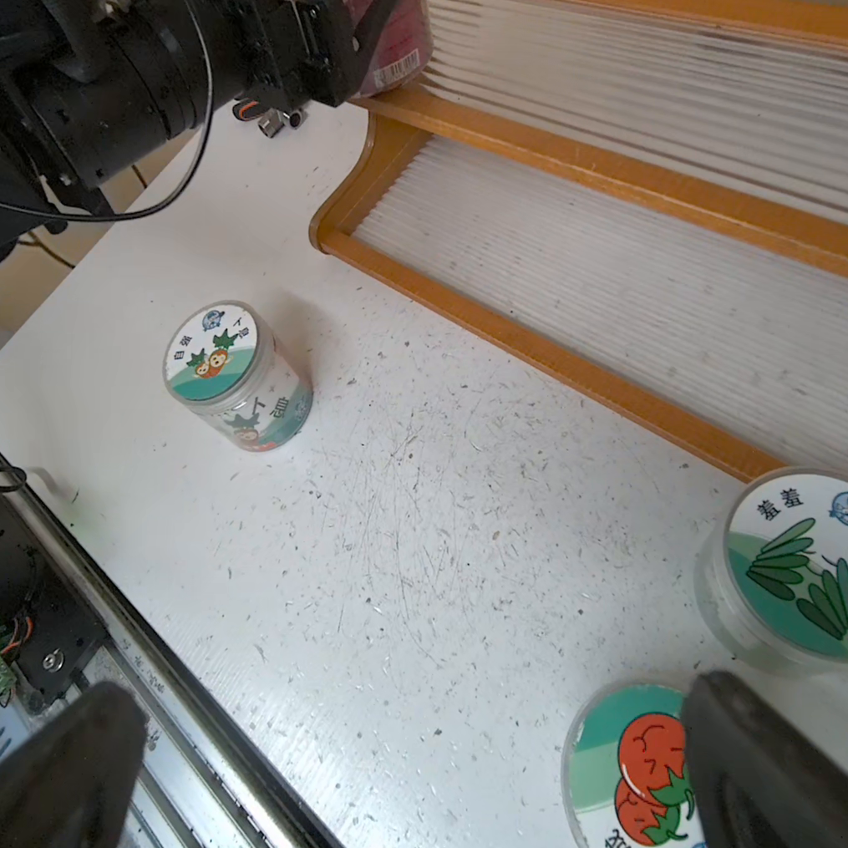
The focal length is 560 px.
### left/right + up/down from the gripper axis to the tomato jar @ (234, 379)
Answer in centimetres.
Left 11.9 centimetres, then down 7.9 centimetres

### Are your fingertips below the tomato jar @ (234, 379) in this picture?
Yes

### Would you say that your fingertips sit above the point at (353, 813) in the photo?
Yes

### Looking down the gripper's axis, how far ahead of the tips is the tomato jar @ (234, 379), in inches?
11.5 inches

